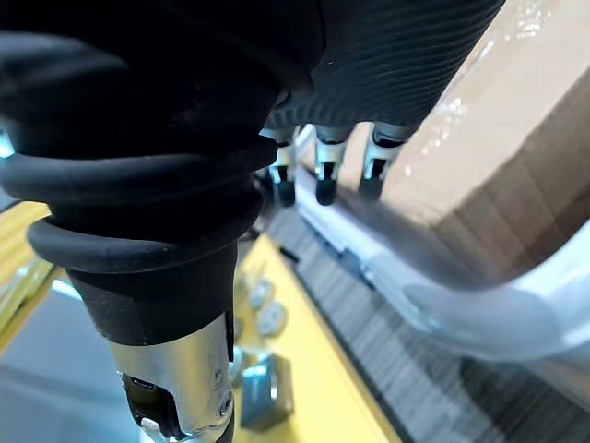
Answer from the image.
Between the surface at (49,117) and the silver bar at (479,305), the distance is sixteen centimetres.
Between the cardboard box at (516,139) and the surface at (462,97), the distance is five centimetres.
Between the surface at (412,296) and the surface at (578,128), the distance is thirteen centimetres.
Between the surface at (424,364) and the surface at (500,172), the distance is fifty-six centimetres.
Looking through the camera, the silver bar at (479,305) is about thirteen centimetres away.
